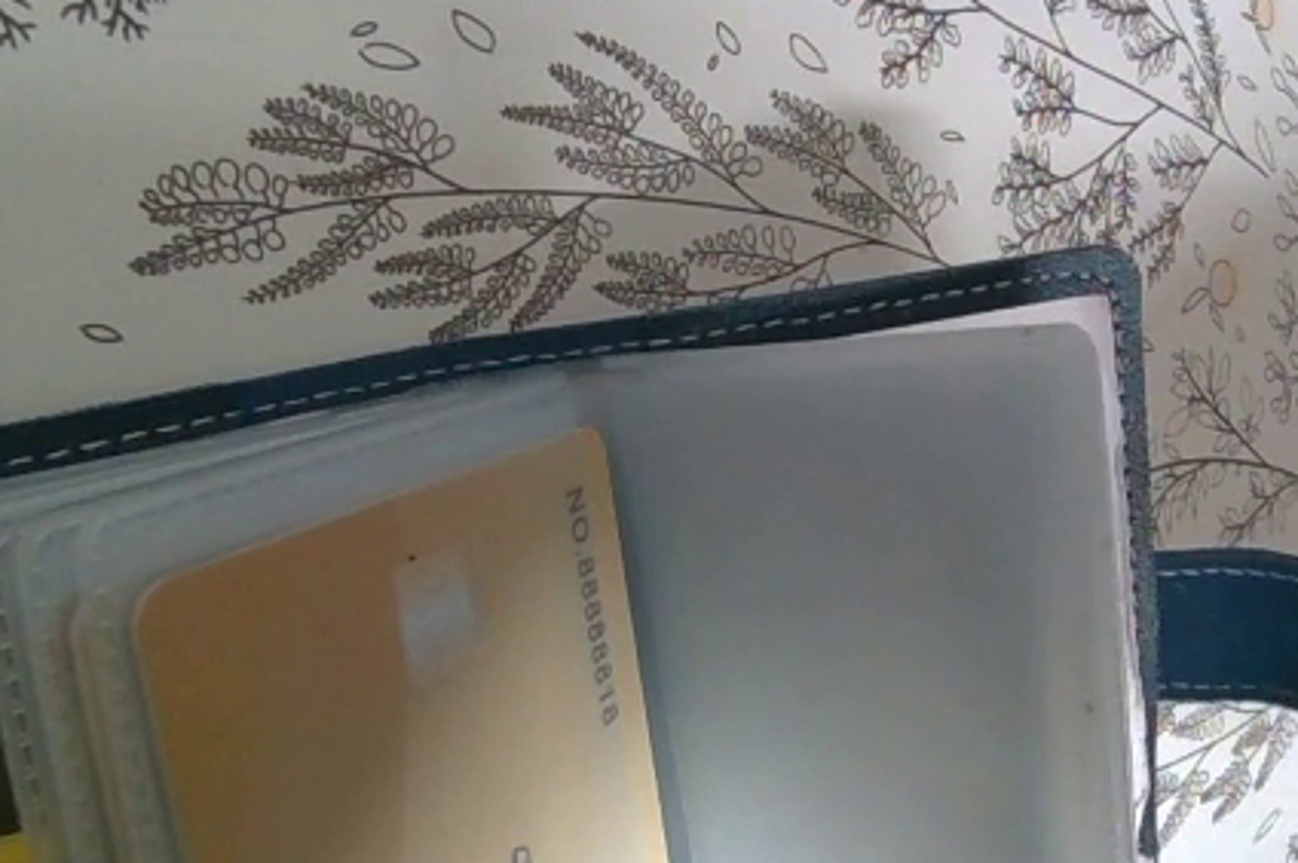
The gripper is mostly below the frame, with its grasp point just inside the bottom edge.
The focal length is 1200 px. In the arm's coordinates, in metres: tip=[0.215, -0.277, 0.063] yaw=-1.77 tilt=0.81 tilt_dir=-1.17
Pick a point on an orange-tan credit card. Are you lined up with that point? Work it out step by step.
Orange-tan credit card: at (396, 818)
Going straight down, the gripper lands at: (610, 783)
Error right in the picture ≈ -0.023 m
Error up in the picture ≈ 0.003 m
Picture right, in the arm's axes = (cos(yaw), sin(yaw)) = (cos(-1.77), sin(-1.77)) = (-0.198, -0.980)
Picture up, in the arm's axes = (-sin(yaw), cos(yaw)) = (0.980, -0.198)
Move = error right * picture right + error up * picture up = -0.023 * (-0.198, -0.980) + 0.003 * (0.980, -0.198) = (0.007, 0.022) m
Goal = tip + move = (0.215, -0.277) + (0.007, 0.022) = (0.222, -0.255) m
Length of the move = sqrt(0.007^2 + 0.022^2) = 0.023 m
Lined up (within 0.02 m)? 0.023 >= 0.02, so no
